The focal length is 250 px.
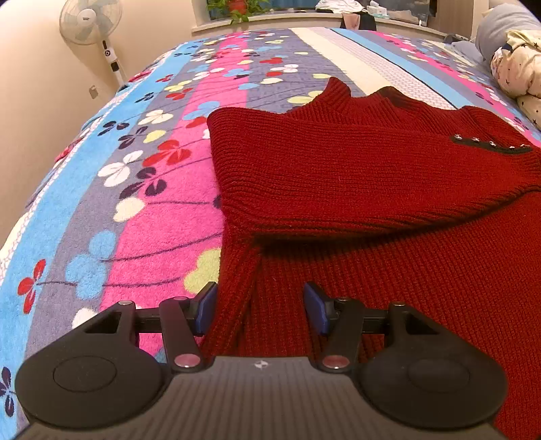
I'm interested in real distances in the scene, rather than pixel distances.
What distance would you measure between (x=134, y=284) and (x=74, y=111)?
1.67 m

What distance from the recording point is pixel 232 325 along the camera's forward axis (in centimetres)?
13.2

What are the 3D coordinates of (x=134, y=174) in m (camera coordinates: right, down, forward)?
(-0.160, -0.065, 0.280)

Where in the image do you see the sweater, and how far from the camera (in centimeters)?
(372, 176), 20.0 centimeters

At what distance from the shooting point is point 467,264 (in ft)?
0.47

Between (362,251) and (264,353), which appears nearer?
(264,353)

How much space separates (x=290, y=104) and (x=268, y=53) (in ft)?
1.28

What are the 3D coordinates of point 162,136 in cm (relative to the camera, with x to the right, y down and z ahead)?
(-14.8, -13.3, 33.5)

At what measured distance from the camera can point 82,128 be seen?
467 millimetres

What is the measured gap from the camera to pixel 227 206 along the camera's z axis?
0.19m

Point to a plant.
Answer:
(233, 6)

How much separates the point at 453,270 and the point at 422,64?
2.552ft

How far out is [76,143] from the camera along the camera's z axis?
0.38 meters

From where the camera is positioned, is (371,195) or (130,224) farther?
(130,224)

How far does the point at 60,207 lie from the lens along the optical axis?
0.848 feet

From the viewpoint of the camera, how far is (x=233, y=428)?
39 mm

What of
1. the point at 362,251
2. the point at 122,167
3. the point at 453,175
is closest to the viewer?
the point at 362,251

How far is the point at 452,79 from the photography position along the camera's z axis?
1.585 ft

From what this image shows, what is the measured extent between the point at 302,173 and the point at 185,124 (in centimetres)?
23.5

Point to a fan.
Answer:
(90, 24)

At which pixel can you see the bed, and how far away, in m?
(142, 189), 0.258 m
